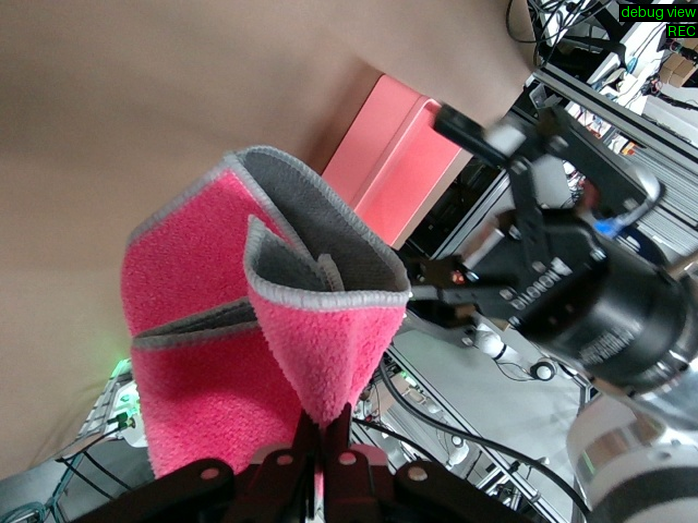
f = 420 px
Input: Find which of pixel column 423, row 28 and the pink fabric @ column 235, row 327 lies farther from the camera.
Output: pixel column 423, row 28
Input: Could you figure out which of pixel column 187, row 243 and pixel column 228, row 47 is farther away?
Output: pixel column 228, row 47
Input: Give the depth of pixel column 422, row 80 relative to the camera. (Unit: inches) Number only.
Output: 31.4
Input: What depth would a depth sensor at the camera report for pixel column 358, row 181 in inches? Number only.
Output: 29.2
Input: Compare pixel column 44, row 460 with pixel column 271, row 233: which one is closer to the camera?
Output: pixel column 271, row 233
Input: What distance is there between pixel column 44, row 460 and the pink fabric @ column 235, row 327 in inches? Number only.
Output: 34.6
